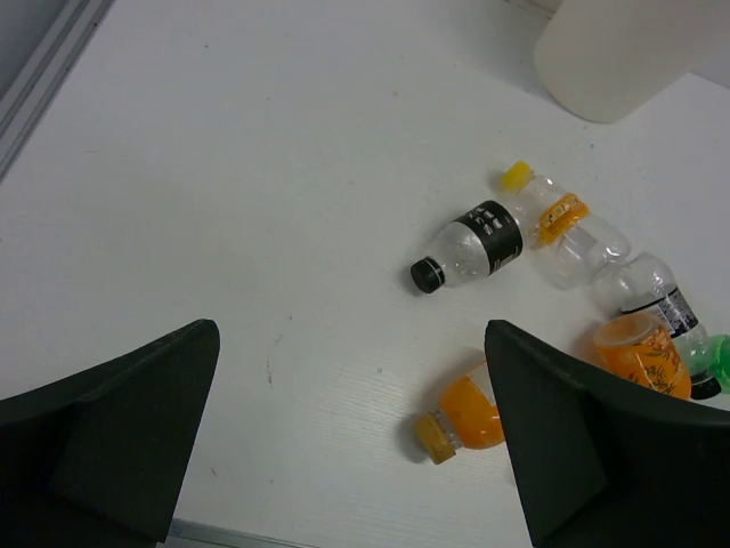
What is the current distance between the fingertips and the cap at (427, 273)? Use a full sentence. -> The separation between the fingertips and the cap at (427, 273) measures 26.2 centimeters.
How far past the fingertips, in the pointing direction, is the dark label at (491, 222)? Use a full sentence. -> Measured along the approach axis, the fingertips are short of the dark label at (491, 222) by 21.6 centimeters.
Work out how far left or right the bottle at (464, 421) is from the claw. Use a full sentence. -> I need to move sideways to line up with the bottle at (464, 421), and the move is 8.2 centimeters to the right.
